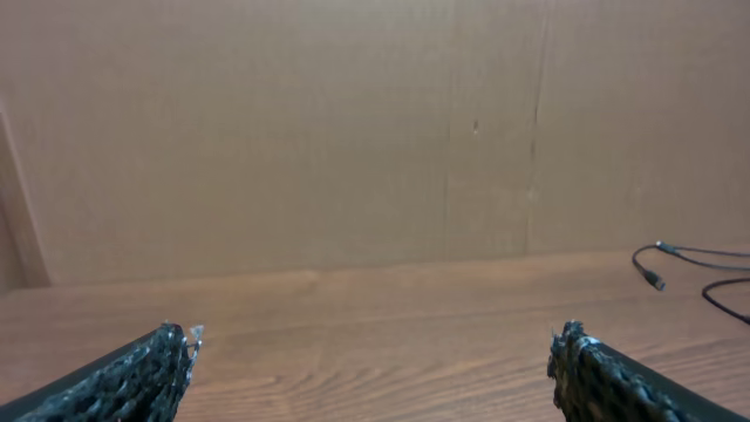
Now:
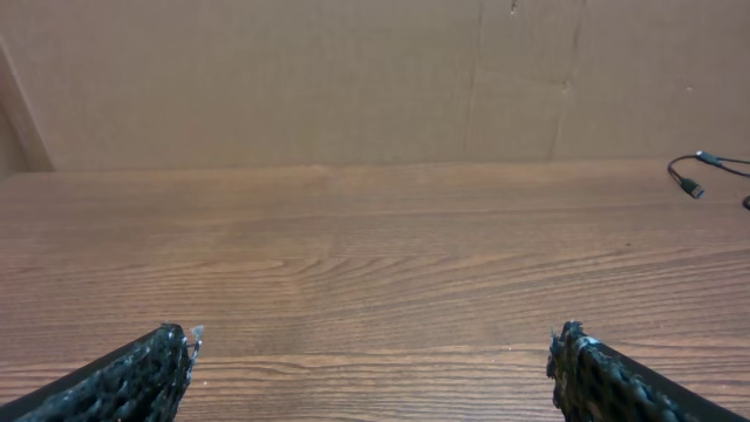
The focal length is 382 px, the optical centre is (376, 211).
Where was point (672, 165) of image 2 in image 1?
[635, 257]
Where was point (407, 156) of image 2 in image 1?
[391, 258]
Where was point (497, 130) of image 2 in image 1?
[473, 231]
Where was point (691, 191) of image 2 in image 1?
[655, 283]
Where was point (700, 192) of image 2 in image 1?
[662, 285]
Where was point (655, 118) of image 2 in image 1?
[614, 214]
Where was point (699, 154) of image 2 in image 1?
[658, 244]
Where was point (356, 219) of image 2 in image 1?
[345, 328]
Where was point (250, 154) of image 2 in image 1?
[243, 262]
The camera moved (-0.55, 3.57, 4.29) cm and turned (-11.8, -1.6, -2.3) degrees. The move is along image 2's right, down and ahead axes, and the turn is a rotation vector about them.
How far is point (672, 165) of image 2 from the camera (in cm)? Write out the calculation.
Match in image 1: (635, 257)
Lens distortion: small
Without the rotation = (635, 257) rotated by (11.8, 1.6, 2.3) degrees = (649, 189)
Shift in y = 189 - 165 = 24 px
Pixels from centre = 189 - 211 = -22 px
Depth = (focal length * move down - pixels from centre * move ahead) / shift = (382 * 3.57 - (-22) * 4.29) / 24 = (1363.74 - (-94.38)) / 24 = 1458.12 / 24 = 60.8 cm
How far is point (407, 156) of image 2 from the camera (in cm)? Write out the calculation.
Match in image 1: (391, 258)
Lens distortion: small
Without the rotation = (391, 258) rotated by (11.8, 1.6, 2.3) degrees = (401, 180)
Shift in y = 180 - 156 = 24 px
Pixels from centre = 180 - 211 = -31 px
Depth = (focal length * move down - pixels from centre * move ahead) / shift = (382 * 3.57 - (-31) * 4.29) / 24 = (1363.74 - (-132.99)) / 24 = 1496.73 / 24 = 62.4 cm
